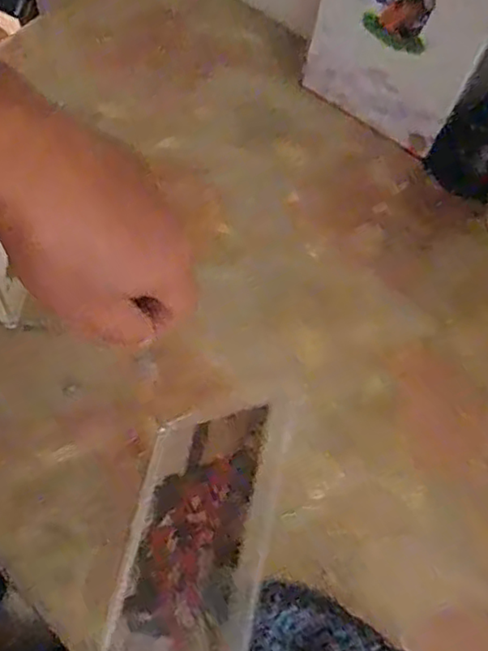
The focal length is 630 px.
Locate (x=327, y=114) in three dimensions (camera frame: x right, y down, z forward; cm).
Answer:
(8.2, -22.0, 68.2)

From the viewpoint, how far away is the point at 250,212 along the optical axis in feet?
2.02

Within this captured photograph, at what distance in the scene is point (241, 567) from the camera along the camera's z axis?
315 millimetres

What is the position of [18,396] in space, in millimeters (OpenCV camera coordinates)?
(-188, 59, 500)

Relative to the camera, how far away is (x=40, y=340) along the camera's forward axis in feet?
1.70

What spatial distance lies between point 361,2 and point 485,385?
354 millimetres

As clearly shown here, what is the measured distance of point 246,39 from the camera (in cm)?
71.5

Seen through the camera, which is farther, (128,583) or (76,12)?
(76,12)

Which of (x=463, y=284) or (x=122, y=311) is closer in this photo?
(x=122, y=311)

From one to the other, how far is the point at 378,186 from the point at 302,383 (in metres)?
0.23

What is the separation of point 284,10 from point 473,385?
2.213ft

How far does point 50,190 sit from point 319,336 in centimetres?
36.5

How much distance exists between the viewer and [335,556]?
19.07 inches

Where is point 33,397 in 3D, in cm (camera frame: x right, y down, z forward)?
(-17.6, 6.0, 50.3)

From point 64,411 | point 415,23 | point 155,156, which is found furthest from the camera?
point 155,156

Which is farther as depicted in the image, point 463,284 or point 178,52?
point 178,52

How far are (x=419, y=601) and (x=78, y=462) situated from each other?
0.28m

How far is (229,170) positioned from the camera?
24.94 inches

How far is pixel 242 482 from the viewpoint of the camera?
345 millimetres

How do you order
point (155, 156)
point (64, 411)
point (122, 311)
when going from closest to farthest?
point (122, 311), point (64, 411), point (155, 156)

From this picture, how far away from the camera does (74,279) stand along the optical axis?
0.25 m

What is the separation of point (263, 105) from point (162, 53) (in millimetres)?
128

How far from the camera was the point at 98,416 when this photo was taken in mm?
507
